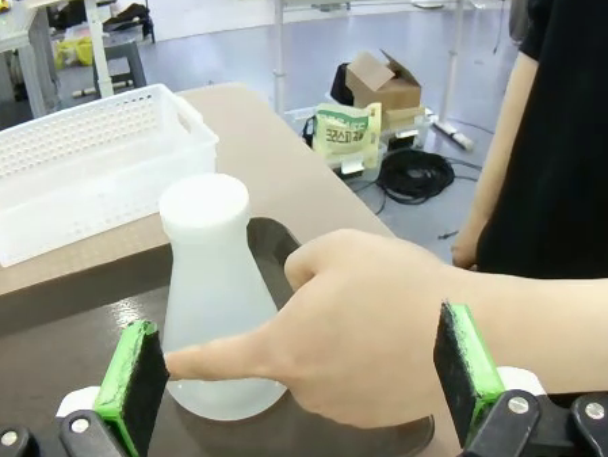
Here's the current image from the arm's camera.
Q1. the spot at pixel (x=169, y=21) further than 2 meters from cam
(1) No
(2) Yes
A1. (2) Yes

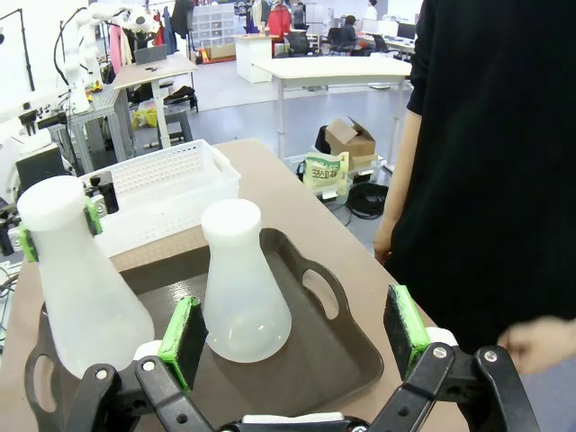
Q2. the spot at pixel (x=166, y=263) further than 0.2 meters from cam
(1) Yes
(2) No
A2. (1) Yes

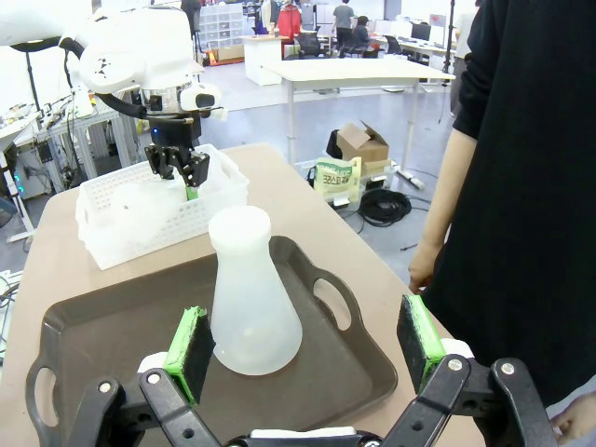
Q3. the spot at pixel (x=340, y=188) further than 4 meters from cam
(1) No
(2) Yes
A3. (1) No

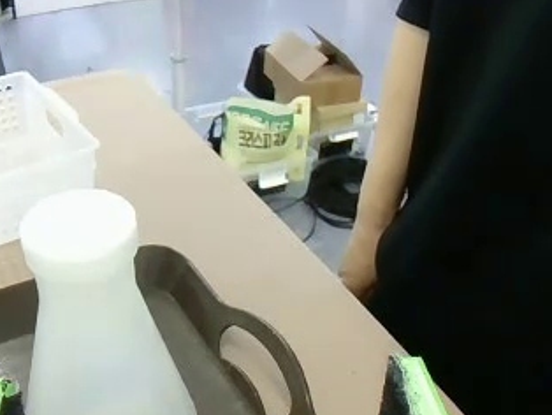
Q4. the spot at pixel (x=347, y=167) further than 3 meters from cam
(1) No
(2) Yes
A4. (1) No

